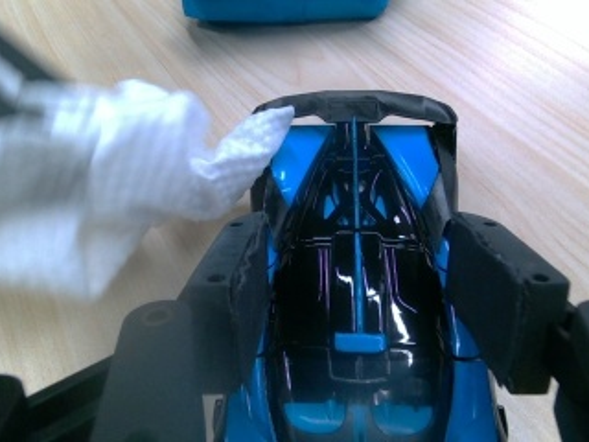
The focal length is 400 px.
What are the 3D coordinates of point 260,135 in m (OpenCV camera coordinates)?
(-0.009, -0.024, 0.115)

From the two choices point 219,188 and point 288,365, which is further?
point 219,188

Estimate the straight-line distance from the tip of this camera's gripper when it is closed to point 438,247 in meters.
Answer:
0.025

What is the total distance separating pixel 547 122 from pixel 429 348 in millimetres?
132

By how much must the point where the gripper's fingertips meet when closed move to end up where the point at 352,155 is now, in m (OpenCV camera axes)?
(0.001, -0.026, 0.011)

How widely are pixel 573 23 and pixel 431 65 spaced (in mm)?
88

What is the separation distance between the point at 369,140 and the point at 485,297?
0.197 ft

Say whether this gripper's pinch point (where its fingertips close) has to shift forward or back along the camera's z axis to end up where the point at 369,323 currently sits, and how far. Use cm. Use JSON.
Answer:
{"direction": "back", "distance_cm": 2.0}

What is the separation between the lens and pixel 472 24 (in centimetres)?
21.2

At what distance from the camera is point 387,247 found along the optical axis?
4.00 inches

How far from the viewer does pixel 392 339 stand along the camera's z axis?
0.091 m

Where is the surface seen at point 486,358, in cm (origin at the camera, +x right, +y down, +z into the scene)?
(3.6, 2.6, 7.3)

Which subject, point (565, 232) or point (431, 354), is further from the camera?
point (565, 232)

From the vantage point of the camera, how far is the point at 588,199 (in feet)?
0.465

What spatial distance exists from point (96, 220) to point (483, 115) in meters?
0.157

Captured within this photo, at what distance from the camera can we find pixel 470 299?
7.8 centimetres

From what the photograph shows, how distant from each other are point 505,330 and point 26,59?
0.393 feet

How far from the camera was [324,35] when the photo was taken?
8.57 inches

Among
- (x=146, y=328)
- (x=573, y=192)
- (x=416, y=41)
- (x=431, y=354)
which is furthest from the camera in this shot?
(x=416, y=41)

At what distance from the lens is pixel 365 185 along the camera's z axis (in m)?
0.117

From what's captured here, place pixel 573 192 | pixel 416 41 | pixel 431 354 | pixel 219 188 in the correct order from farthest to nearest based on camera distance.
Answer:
pixel 416 41 → pixel 573 192 → pixel 219 188 → pixel 431 354

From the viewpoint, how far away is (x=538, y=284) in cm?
6.1

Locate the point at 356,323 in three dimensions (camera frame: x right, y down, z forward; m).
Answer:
(0.014, 0.024, 0.092)

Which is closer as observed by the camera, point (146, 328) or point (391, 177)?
point (146, 328)

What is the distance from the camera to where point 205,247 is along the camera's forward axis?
0.148 m

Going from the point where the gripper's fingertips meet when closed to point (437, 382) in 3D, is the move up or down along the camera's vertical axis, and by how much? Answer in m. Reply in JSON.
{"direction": "down", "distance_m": 0.030}

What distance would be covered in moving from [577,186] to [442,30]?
116mm
